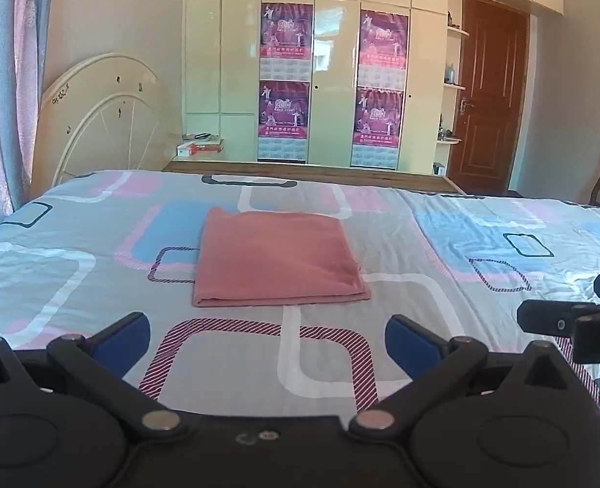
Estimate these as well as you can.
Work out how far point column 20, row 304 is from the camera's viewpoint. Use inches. Around 15.7in.
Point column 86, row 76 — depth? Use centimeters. Approximately 114.8cm.
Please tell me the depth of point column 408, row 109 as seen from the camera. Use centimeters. That's 275.2cm.
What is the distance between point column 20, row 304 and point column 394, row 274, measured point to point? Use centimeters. Best guess: 58.3cm.
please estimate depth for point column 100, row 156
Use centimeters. That's 135.1cm.
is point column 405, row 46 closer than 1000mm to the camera No.
